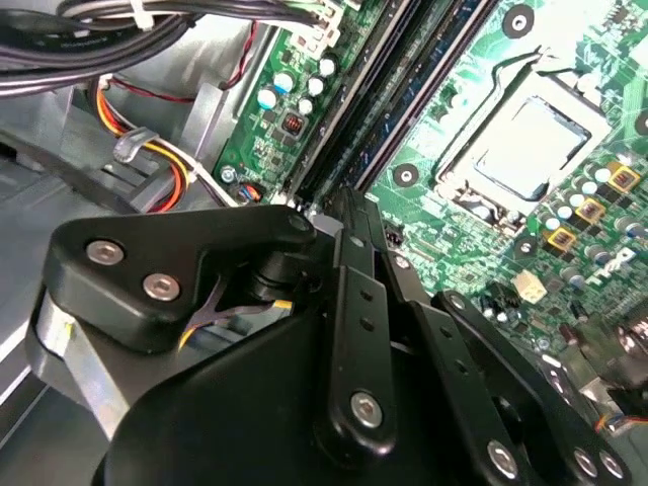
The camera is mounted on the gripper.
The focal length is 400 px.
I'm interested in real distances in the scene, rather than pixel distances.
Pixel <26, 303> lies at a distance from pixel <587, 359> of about 257 mm.
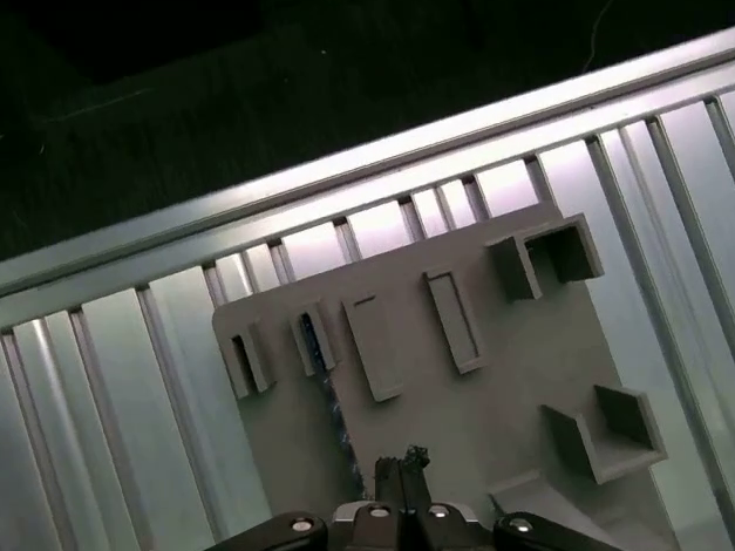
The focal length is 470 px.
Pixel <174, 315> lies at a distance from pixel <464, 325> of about 161 mm.
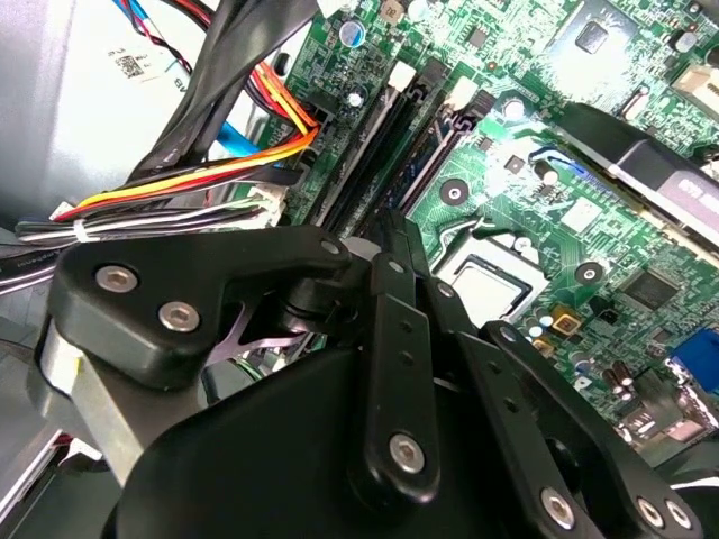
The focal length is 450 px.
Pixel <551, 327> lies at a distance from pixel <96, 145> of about 230 mm.
